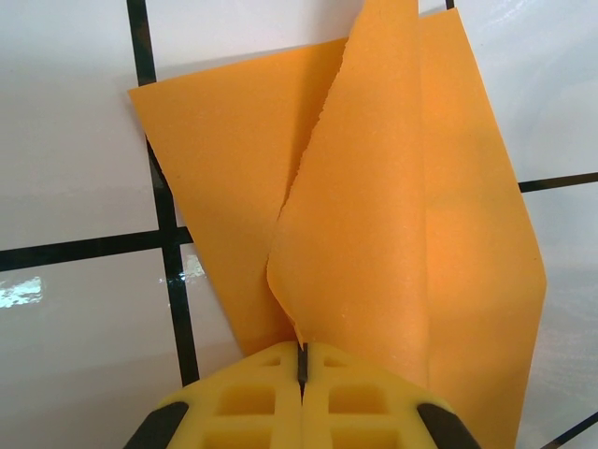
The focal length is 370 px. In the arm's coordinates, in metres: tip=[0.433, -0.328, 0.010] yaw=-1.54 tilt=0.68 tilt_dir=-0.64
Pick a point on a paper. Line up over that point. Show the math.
Paper: pixel (374, 206)
Where the gripper would land: (298, 358)
Offset right in the image ≈ 0.016 m
Offset up in the image ≈ 0.040 m
Image right, in the arm's axes = (cos(yaw), sin(yaw)) = (cos(-1.54), sin(-1.54)) = (0.031, -1.000)
Image up, in the arm's axes = (-sin(yaw), cos(yaw)) = (1.000, 0.031)
Move = offset right * image right + offset up * image up = 0.016 * (0.031, -1.000) + 0.040 * (1.000, 0.031) = (0.040, -0.015) m
Goal = tip + move = (0.433, -0.328) + (0.040, -0.015) = (0.473, -0.343) m
Length of the move = sqrt(0.040^2 + (-0.015)^2) = 0.043 m
Lined up to begin with (within 0.02 m)? 0.043 >= 0.02, so no
